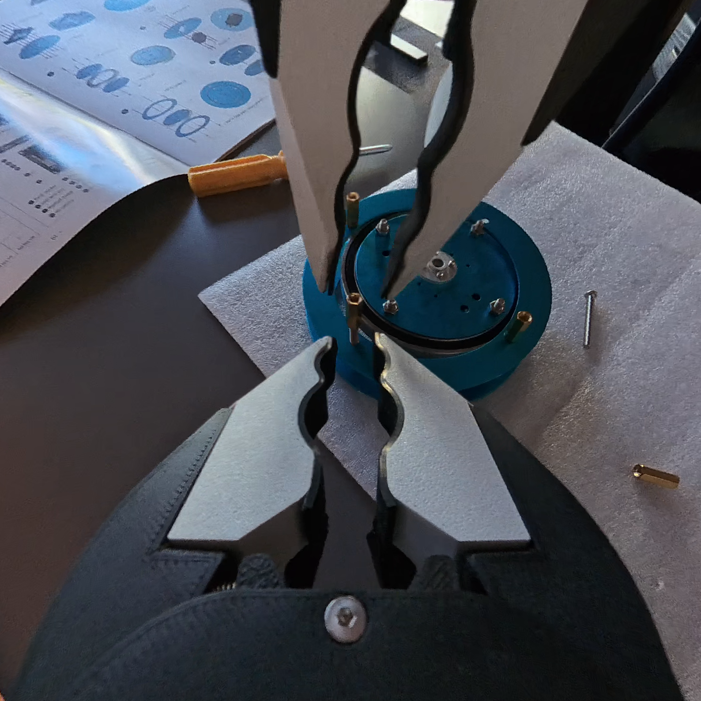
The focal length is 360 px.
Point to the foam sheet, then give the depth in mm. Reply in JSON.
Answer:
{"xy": [620, 406], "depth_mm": 169}

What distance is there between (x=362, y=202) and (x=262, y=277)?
0.070m

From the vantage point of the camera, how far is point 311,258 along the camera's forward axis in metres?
0.130

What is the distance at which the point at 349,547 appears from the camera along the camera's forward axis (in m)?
0.140

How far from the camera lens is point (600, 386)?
17.5cm

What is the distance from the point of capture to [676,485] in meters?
0.146

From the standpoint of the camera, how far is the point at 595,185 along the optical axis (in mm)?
254

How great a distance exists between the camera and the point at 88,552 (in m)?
0.062

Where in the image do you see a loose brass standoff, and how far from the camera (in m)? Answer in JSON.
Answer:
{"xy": [656, 476], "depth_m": 0.147}

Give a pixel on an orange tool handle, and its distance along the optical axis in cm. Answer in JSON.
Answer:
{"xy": [238, 172], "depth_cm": 24.1}

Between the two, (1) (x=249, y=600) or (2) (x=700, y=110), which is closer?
(1) (x=249, y=600)

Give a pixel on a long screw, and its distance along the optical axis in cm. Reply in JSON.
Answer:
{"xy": [589, 319], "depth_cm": 19.1}

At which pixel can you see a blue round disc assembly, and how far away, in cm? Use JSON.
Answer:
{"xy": [524, 296], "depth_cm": 16.9}

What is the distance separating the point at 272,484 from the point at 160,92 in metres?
0.349

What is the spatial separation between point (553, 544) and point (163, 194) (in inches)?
11.04

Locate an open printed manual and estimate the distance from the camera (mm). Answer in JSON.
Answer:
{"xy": [70, 85], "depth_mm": 296}

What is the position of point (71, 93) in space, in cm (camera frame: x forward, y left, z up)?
(29.2, 21.6, 19.8)

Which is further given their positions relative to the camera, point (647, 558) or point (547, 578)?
point (647, 558)

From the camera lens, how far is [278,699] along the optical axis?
4.1cm

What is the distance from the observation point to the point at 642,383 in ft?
0.577

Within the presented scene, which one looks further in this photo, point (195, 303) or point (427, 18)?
point (427, 18)

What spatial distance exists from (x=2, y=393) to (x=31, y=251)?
8.1 cm

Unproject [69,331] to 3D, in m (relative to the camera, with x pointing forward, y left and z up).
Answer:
(0.191, 0.148, 0.009)
